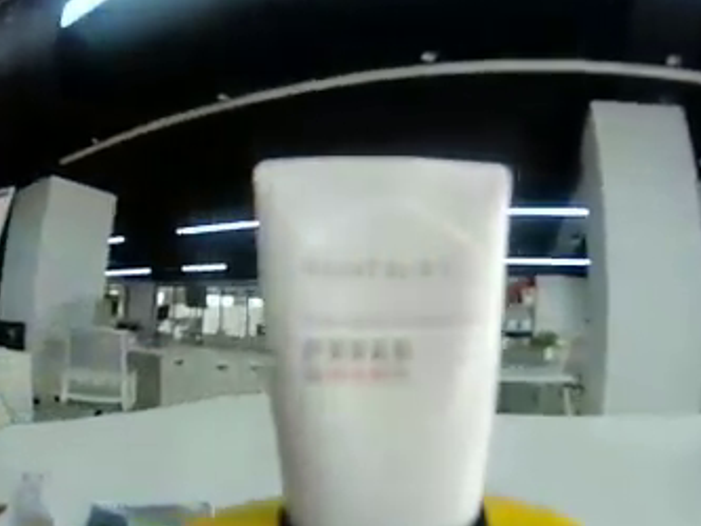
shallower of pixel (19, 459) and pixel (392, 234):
pixel (392, 234)
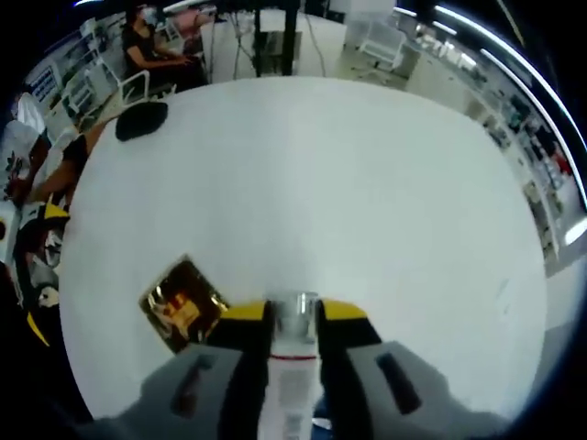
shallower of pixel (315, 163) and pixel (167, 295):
pixel (167, 295)
